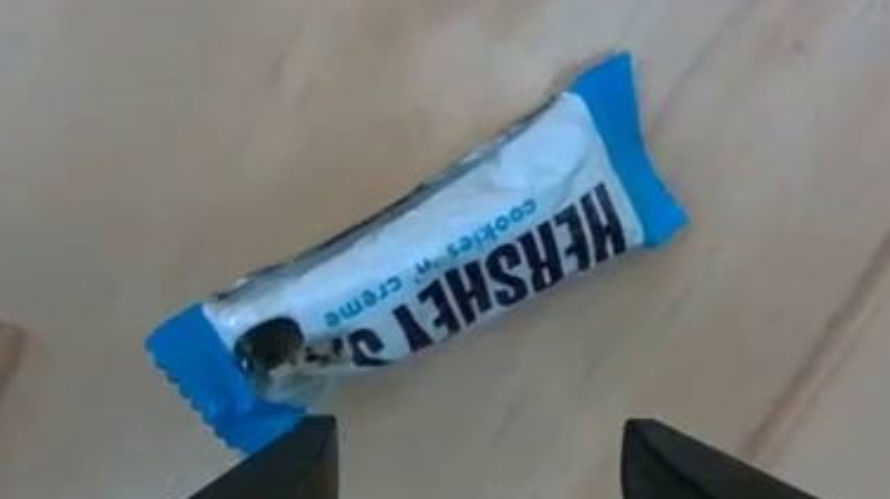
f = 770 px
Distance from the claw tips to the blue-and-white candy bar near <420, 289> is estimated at 2.7 centimeters.
